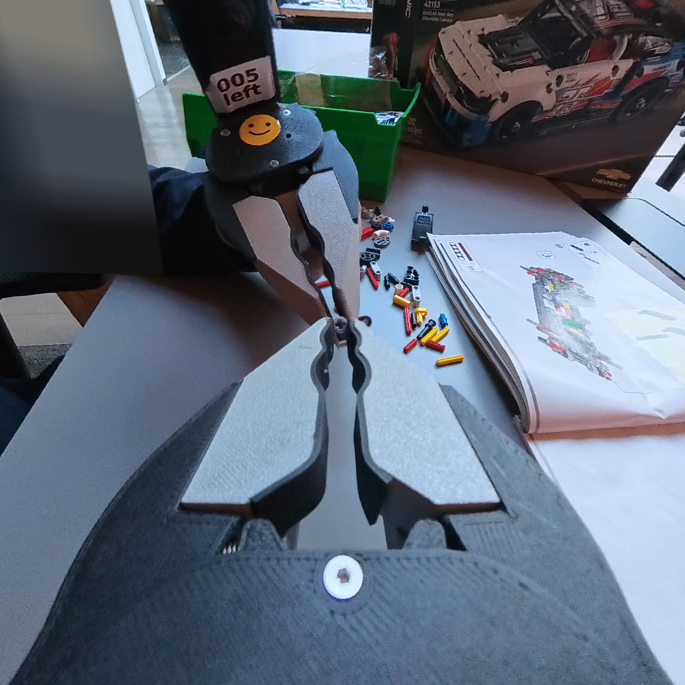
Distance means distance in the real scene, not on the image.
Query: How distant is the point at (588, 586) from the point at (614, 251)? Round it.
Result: 0.47 m.
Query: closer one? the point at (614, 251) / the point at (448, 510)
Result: The point at (448, 510).
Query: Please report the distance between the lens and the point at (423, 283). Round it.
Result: 0.34 m.
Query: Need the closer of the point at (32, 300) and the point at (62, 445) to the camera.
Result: The point at (62, 445).
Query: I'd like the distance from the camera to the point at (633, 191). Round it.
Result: 0.52 m.
